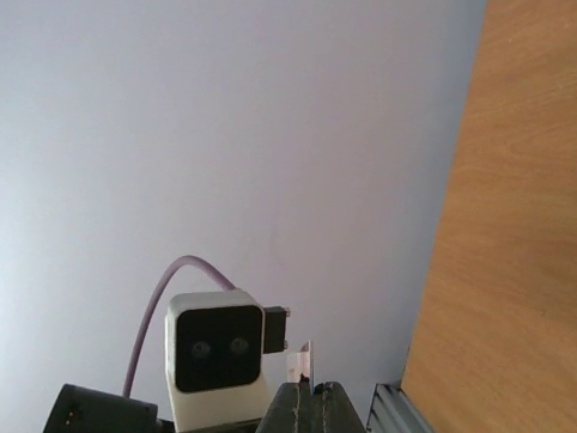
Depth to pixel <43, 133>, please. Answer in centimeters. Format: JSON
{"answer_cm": 64.9}
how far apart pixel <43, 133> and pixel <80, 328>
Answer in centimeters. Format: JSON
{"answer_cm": 27.8}
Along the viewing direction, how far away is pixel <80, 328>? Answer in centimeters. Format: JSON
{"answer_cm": 68.6}
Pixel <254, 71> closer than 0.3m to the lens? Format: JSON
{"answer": false}
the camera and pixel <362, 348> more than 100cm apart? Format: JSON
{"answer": false}
